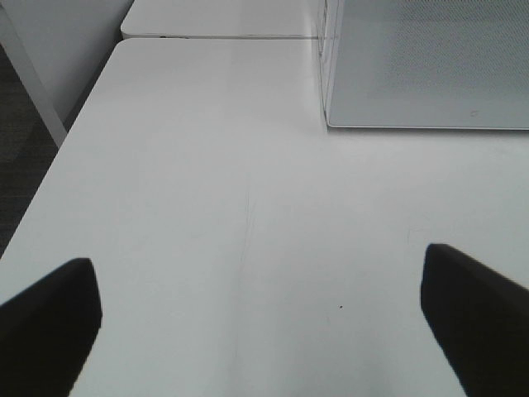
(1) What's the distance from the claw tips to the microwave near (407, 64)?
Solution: I estimate 40.4 centimetres.
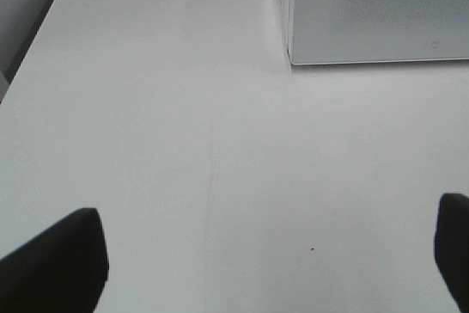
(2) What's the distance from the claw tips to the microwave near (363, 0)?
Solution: I estimate 40.0 centimetres.
